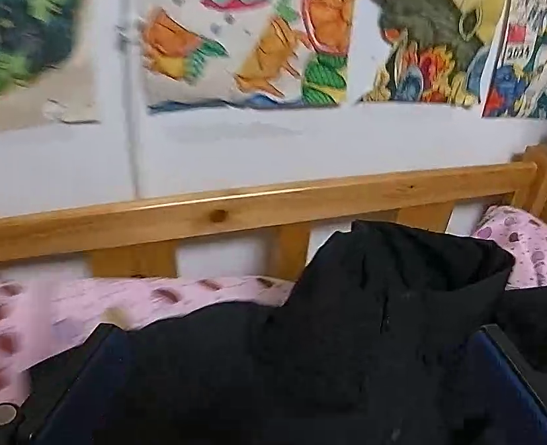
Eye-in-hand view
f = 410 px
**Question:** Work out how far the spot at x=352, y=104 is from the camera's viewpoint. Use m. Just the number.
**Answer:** 0.55

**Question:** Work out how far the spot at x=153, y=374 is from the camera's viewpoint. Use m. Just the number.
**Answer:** 0.22

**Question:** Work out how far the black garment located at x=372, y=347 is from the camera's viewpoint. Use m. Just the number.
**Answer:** 0.28

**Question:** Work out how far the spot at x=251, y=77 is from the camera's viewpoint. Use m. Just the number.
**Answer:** 0.48

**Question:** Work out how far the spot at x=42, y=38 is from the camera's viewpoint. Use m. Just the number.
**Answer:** 0.37

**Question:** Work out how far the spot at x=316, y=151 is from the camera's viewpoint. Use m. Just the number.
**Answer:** 0.57

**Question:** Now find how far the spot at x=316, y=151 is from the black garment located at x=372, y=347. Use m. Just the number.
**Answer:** 0.35

